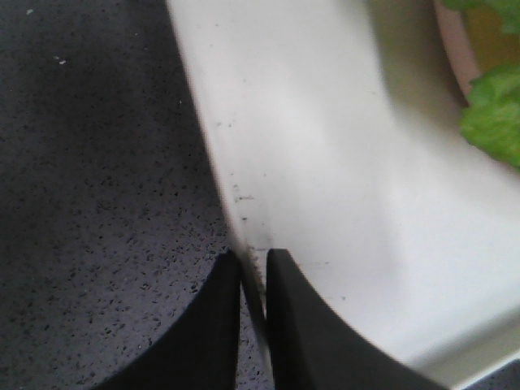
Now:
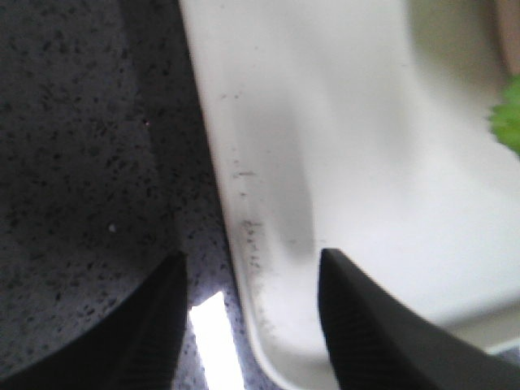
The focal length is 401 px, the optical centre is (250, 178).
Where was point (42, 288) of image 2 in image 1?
[84, 314]
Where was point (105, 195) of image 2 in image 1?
[124, 259]
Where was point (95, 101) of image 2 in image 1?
[123, 208]
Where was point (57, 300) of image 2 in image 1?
[91, 321]
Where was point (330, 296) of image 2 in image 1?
on the gripper
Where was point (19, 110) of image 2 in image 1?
[84, 213]
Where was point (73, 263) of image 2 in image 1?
[103, 299]
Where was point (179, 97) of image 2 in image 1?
[168, 206]
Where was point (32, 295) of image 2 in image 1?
[77, 318]
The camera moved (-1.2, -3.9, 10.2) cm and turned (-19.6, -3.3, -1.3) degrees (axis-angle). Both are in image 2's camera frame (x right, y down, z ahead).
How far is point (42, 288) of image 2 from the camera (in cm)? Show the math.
Match in image 1: (84, 314)
Lens distortion: small
Without the rotation = (84, 314) rotated by (19.6, 3.3, 1.3) degrees = (117, 167)
Parallax in y = 167 - 288 = -121 px
Pixels from centre = 167 - 178 = -11 px
Depth = (focal length × move down - pixels from centre × move ahead) / parallax = (401 × (-3.9) - (-11) × 10.2) / (-121) = (-1563.9 - (-112.2)) / (-121) = -1451.7 / (-121) = 12.0 cm
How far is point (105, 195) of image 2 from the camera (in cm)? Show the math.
Match in image 1: (124, 259)
Lens distortion: small
Without the rotation = (124, 259) rotated by (19.6, 3.3, 1.3) degrees = (150, 118)
Parallax in y = 118 - 195 = -77 px
Pixels from centre = 118 - 178 = -60 px
Depth = (focal length × move down - pixels from centre × move ahead) / parallax = (401 × (-3.9) - (-60) × 10.2) / (-77) = (-1563.9 - (-612)) / (-77) = -951.9 / (-77) = 12.4 cm
